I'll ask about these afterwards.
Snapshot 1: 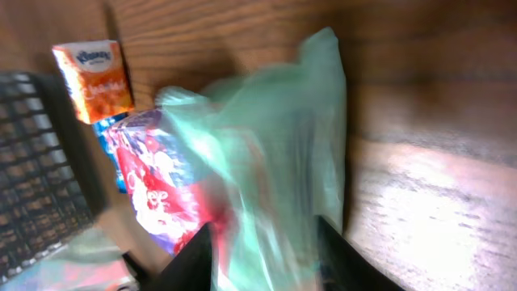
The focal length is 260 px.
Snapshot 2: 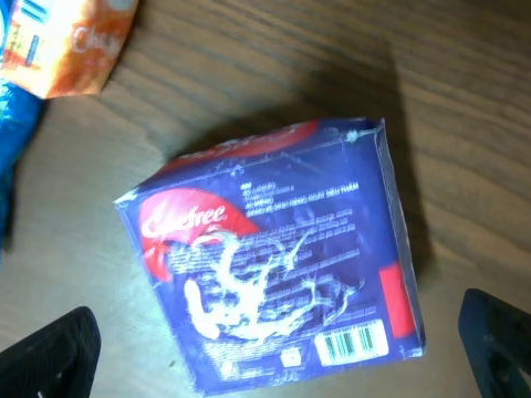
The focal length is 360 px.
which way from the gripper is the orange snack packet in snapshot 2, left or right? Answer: Left
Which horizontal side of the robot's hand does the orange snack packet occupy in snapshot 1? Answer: Left
